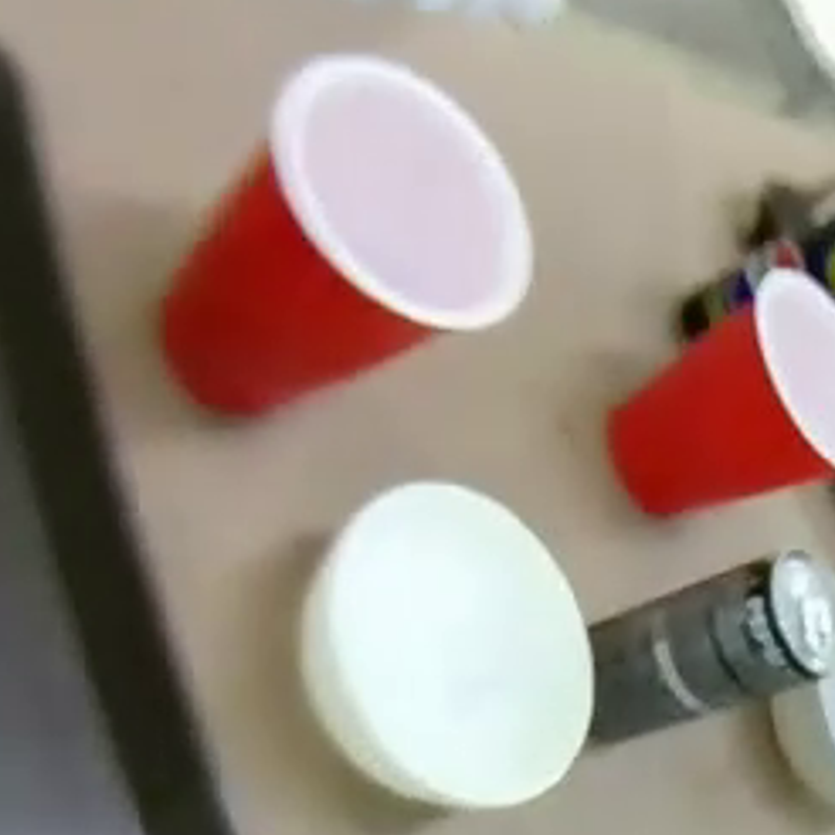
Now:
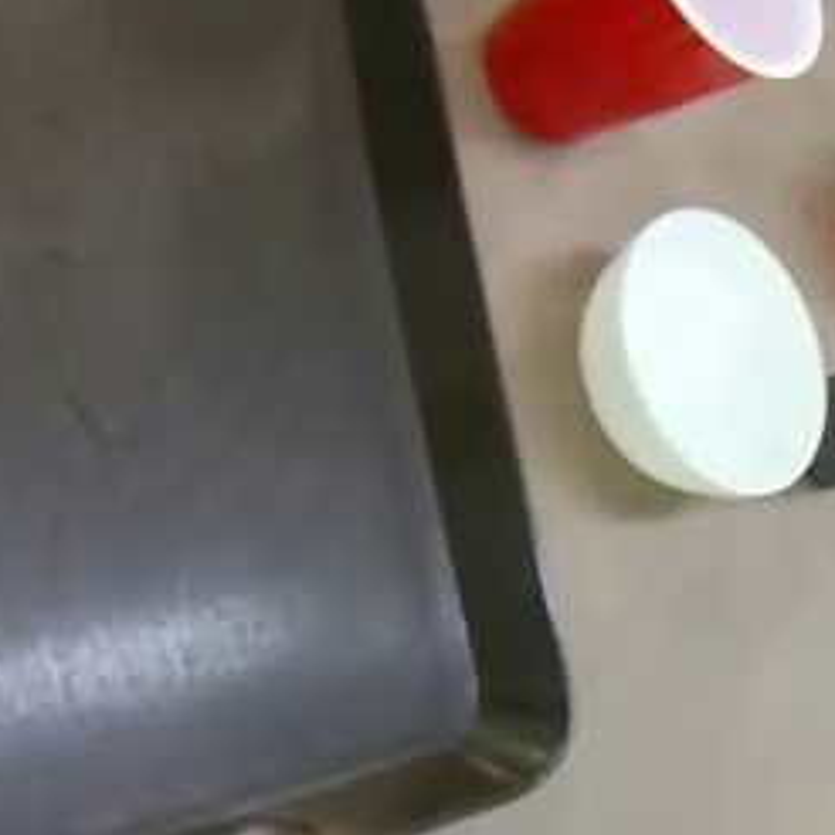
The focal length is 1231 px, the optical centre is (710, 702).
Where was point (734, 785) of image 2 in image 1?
out of view
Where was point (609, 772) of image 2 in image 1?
out of view
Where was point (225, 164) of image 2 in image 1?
out of view
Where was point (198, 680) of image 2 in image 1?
out of view
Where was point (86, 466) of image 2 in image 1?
out of view
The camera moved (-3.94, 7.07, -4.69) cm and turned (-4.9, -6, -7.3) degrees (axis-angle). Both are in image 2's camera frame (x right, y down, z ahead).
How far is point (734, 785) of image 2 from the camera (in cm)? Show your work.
Same point in image 1: out of view, so can't triangulate
Estimated depth: about 51.0 cm
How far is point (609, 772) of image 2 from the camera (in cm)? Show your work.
Same point in image 1: out of view, so can't triangulate
Estimated depth: about 46.0 cm
